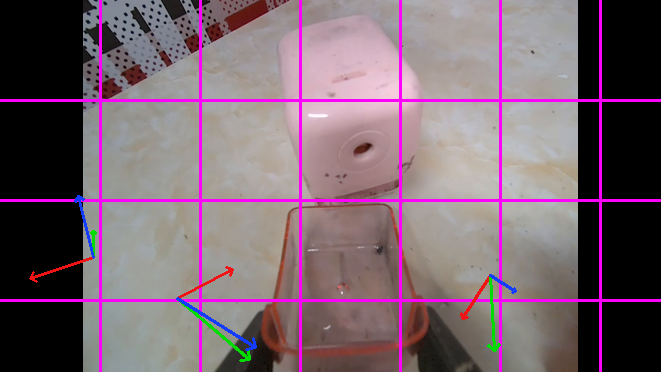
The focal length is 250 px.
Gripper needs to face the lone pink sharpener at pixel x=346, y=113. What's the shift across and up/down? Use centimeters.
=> right: 0.0 centimetres and up: 6.9 centimetres
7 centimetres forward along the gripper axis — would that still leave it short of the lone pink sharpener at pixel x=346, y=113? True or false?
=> false
